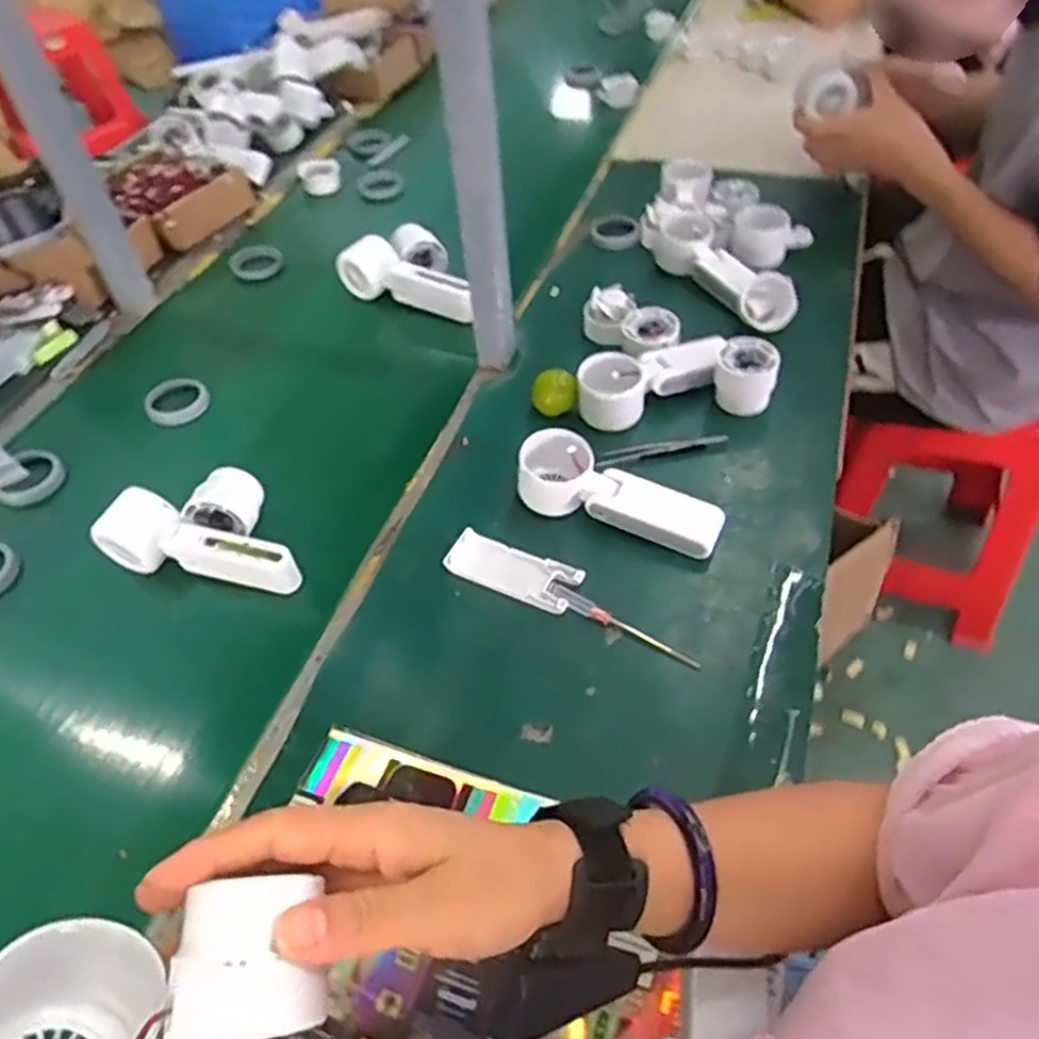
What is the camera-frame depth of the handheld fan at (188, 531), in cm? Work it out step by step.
Opposite edges: (89, 530), (297, 562)
Physical size across the line of sight ≈ 17.1 cm
Size in pixels = √((297 - 89)² + (562 - 530)²) = 210 px
Focal length ≈ 790 px
Distance from the camera = focal length · physical size / size in pixels = 790 · 17.1 / 210 = 64.3 cm
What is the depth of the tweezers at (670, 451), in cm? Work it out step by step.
Opposite edges: (596, 460), (728, 437)
Physical size across the line of sight ≈ 11.6 cm
Size in pixels = √((728 - 596)² + (460 - 437)²) = 134 px
Distance from the camera = focal length · physical size / size in pixels = 790 · 11.6 / 134 = 68.4 cm
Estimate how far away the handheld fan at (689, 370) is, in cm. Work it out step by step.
Opposite edges: (579, 394), (780, 370)
Physical size across the line of sight ≈ 18.4 cm
Size in pixels = √((780 - 579)² + (394 - 370)²) = 202 px
Distance from the camera = focal length · physical size / size in pixels = 790 · 18.4 / 202 = 72.0 cm
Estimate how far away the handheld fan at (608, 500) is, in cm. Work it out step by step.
Opposite edges: (517, 462), (724, 521)
Physical size across the line of sight ≈ 17.3 cm
Size in pixels = √((724 - 517)² + (521 - 462)²) = 215 px
Distance from the camera = focal length · physical size / size in pixels = 790 · 17.3 / 215 = 63.6 cm
